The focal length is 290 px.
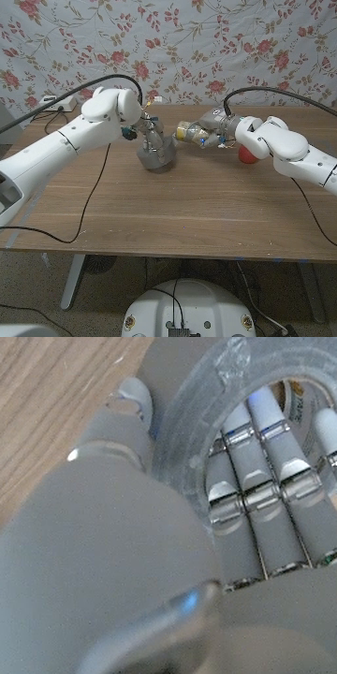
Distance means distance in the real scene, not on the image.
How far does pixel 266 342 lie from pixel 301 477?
1.84 inches

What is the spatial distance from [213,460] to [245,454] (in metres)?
0.016

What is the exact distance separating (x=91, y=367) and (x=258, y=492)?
0.155 metres

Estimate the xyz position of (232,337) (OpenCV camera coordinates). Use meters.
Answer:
(0.023, -0.053, 0.097)

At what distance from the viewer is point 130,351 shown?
0.649ft

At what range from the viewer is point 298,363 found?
10.4 cm

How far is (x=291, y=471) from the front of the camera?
10.5 cm

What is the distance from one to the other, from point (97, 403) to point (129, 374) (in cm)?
3.4

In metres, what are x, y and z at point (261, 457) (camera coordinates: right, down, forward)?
(0.039, -0.019, 0.115)

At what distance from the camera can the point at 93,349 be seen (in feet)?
0.660

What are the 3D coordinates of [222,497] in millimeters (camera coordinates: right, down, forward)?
(22, -3, 114)

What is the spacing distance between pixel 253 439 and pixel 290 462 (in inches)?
0.78

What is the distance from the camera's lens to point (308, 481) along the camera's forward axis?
10.0 cm

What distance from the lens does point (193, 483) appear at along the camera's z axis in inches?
5.02

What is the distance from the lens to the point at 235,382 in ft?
0.345

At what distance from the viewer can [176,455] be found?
0.392 feet

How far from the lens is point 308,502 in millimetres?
96
